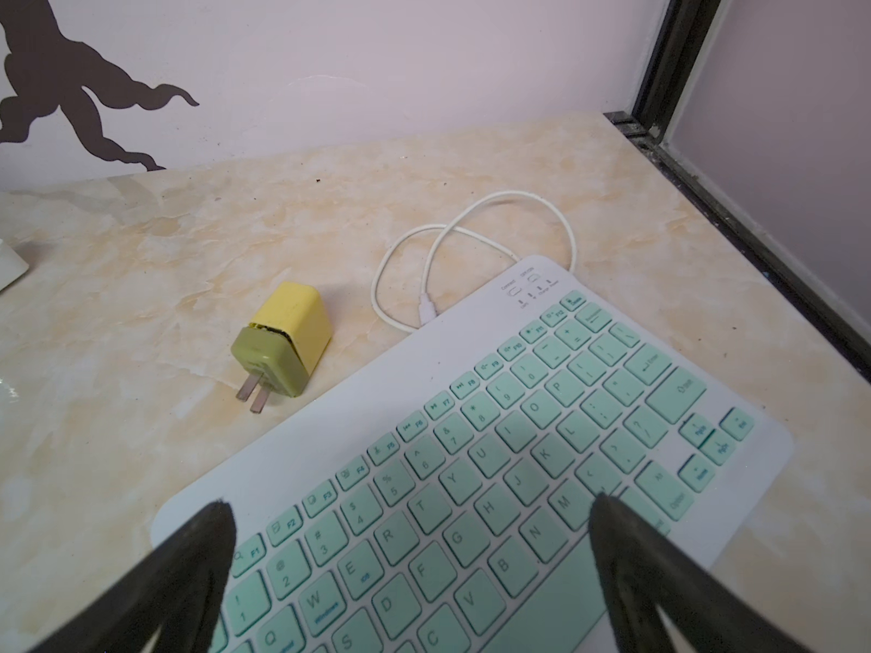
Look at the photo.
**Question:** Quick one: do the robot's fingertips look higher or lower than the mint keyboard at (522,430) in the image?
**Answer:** lower

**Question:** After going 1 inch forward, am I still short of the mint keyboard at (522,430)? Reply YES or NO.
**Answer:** YES

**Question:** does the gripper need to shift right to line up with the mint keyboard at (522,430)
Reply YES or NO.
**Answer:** YES

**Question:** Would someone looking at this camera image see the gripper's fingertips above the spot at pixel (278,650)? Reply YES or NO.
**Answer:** YES

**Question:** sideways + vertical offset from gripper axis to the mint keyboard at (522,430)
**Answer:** 0.055 m right, then 0.042 m down

